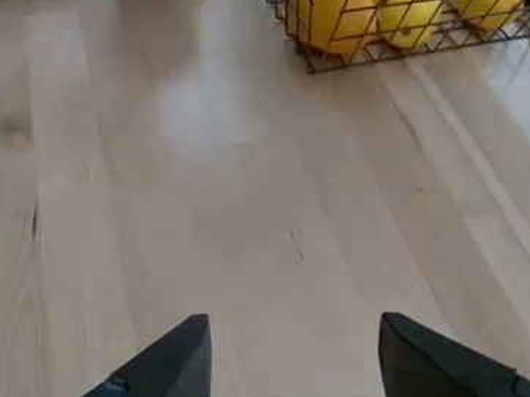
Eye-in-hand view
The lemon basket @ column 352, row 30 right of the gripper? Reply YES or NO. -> YES
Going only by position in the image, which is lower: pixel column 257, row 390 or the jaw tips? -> pixel column 257, row 390
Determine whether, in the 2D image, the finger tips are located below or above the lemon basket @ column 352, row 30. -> below
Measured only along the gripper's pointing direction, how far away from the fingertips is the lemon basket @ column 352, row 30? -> 0.338 m
